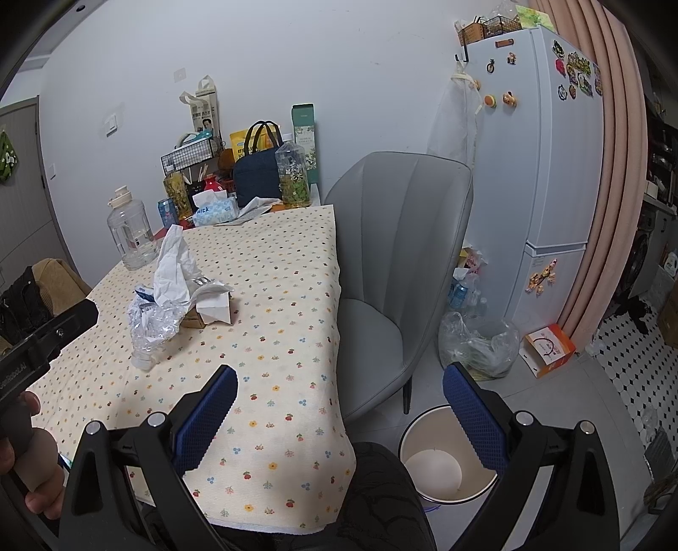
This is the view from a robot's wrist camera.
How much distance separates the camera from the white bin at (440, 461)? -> 0.589 m
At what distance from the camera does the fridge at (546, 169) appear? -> 0.583 m
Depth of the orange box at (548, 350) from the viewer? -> 0.904 m
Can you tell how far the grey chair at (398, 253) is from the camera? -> 0.670 m
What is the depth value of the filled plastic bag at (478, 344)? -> 0.923 m
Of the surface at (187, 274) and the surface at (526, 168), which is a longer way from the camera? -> The surface at (526, 168)
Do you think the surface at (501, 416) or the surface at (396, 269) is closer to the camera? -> The surface at (501, 416)
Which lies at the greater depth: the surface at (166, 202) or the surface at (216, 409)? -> The surface at (166, 202)
